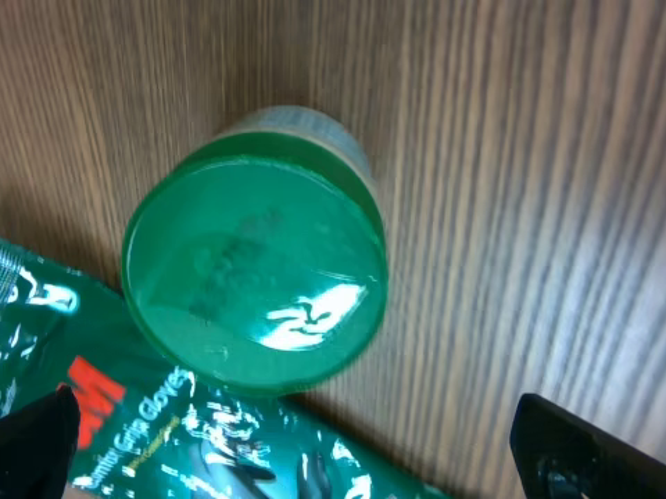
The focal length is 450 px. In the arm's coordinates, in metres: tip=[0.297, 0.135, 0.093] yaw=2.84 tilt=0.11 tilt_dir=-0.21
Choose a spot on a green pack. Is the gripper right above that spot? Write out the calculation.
Green pack: pixel (36, 331)
Going straight down, the gripper lands at: (305, 342)
Offset right in the picture ≈ -0.133 m
Offset up in the picture ≈ -0.055 m (measured parallel to the ground, though from here the point appears above the landing spot)
Picture right, in the arm's axes = (cos(yaw), sin(yaw)) = (cos(2.84), sin(2.84)) = (-0.955, 0.297)
Picture up, in the arm's axes = (-sin(yaw), cos(yaw)) = (-0.297, -0.955)
Move = offset right * picture right + offset up * picture up = -0.133 * (-0.955, 0.297) + (-0.055) * (-0.297, -0.955) = (0.143, 0.013) m
Target = tip + move = (0.297, 0.135) + (0.143, 0.013) = (0.440, 0.148) m
Distance to move = sqrt(0.143^2 + 0.013^2) = 0.144 m
Lined up (within 0.02 m)? 0.144 >= 0.02, so no
